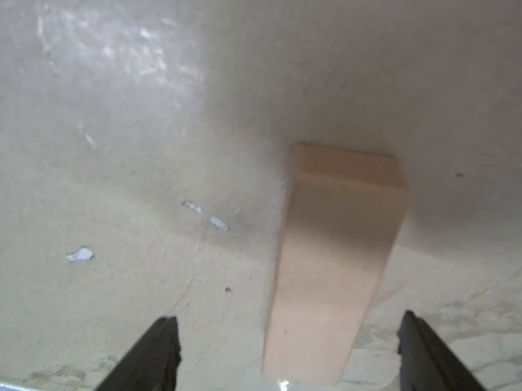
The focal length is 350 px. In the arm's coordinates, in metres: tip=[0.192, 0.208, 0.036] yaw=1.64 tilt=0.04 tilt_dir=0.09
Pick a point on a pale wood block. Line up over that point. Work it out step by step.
Pale wood block: pixel (348, 196)
Where the gripper would land: (291, 303)
Gap right in the picture ≈ 0.014 m
Gap up in the picture ≈ 0.040 m
Picture right, in the arm's axes = (cos(yaw), sin(yaw)) = (cos(1.64), sin(1.64)) = (-0.069, 0.998)
Picture up, in the arm's axes = (-sin(yaw), cos(yaw)) = (-0.998, -0.069)
Move = gap right · picture right + gap up · picture up = 0.014 · (-0.069, 0.998) + 0.040 · (-0.998, -0.069) = (-0.041, 0.011) m
Target = tip + move = (0.192, 0.208) + (-0.041, 0.011) = (0.151, 0.219) m
Length of the move = √((-0.041)² + 0.011²) = 0.042 m
Lined up before the move (within 0.02 m)? 0.042 ≥ 0.02, so no
